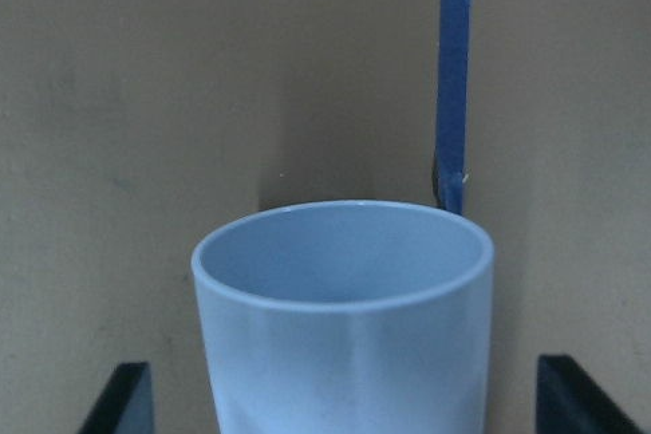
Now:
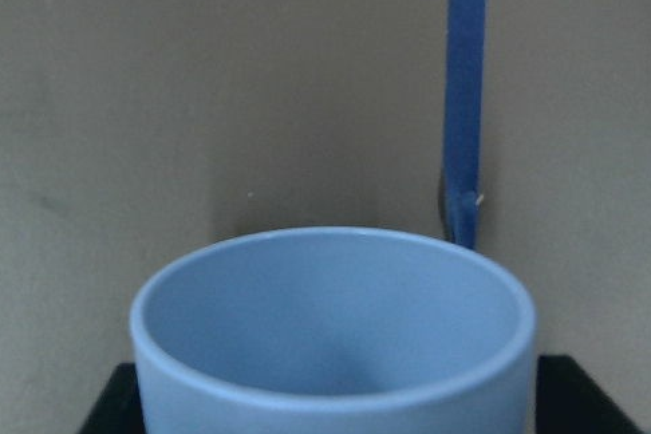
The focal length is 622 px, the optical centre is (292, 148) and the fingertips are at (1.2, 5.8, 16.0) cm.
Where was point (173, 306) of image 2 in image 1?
[221, 256]
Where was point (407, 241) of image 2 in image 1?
[401, 208]
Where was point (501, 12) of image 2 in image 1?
[482, 29]
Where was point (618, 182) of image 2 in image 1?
[576, 165]
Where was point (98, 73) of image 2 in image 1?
[161, 77]
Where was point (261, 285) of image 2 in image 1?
[291, 248]
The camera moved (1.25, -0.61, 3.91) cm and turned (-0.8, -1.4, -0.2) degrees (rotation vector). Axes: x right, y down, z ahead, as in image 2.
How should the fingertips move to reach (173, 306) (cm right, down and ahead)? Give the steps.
Same point in image 1: (221, 256)
Lens distortion: small
Without the rotation = (221, 256) rotated by (0.8, 1.4, 0.2) degrees = (236, 247)
Shift in x = 236 - 173 = 63 px
Pixels from centre = 236 - 292 = -56 px
Depth = (focal length * move right - pixels from centre * move ahead) / shift = (622 * 1.25 - (-56) * 3.91) / 63 = (777.5 - (-218.96)) / 63 = 996.46 / 63 = 15.8 cm
Right of the camera = (x - centre x) * depth / focal length = (173 - 292) * 15.8 / 622 = -3.0 cm
Down from the camera = (y - centre y) * depth / focal length = (306 - 148) * 15.8 / 622 = 4.0 cm
Offset = (right, down, depth) - fingertips = (-3.0, 4.0, 15.8) - (1.2, 5.8, 16.0) = (-4.2, -1.8, -0.2) cm
Is that point where the fingertips would close? no
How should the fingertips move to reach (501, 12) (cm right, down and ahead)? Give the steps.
Same point in image 1: (482, 29)
Lens distortion: small
Without the rotation = (482, 29) rotated by (0.8, 1.4, 0.2) degrees = (500, 20)
Shift in y = 20 - 12 = 8 px, too small to triangulate
Estimated depth: about 16.0 cm
Right of the camera = (x - centre x) * depth / focal length = (501 - 292) * 16.0 / 622 = 5.4 cm
Down from the camera = (y - centre y) * depth / focal length = (12 - 148) * 16.0 / 622 = -3.5 cm
Offset = (right, down, depth) - fingertips = (5.4, -3.5, 16.0) - (1.2, 5.8, 16.0) = (4.2, -9.3, 0.0) cm
Is that point where the fingertips would close? no
